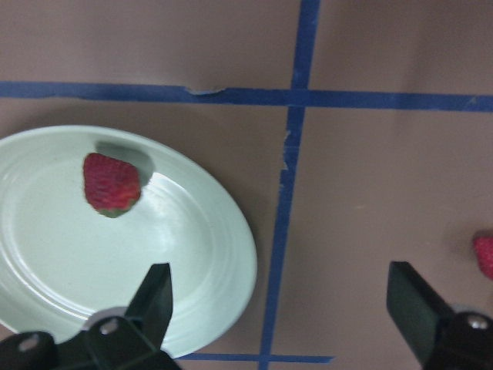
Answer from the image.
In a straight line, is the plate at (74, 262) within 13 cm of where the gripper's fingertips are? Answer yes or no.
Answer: no
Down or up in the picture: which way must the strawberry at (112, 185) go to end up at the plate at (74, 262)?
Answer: down
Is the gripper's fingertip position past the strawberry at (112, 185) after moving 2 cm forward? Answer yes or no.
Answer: no
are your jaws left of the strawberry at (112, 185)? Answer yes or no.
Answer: no
